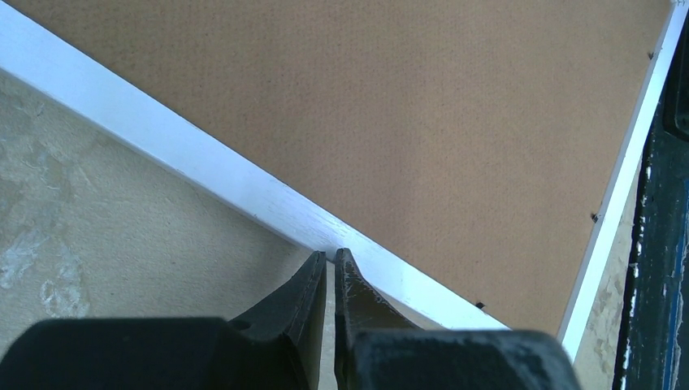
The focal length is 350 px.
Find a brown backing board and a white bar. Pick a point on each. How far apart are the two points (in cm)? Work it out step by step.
Brown backing board: at (434, 111), depth ≈ 19.4 cm
White bar: at (39, 58), depth ≈ 12.2 cm
Difference across the image ≈ 15.7 cm
Depth difference = 19.4 - 12.2 = 7.2 cm
Total distance = sqrt(difference across the image^2 + depth difference^2) = sqrt(15.7^2 + 7.2^2) = 17.3 cm
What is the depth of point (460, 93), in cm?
20.2
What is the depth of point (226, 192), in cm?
14.8
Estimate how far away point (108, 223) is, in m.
0.137
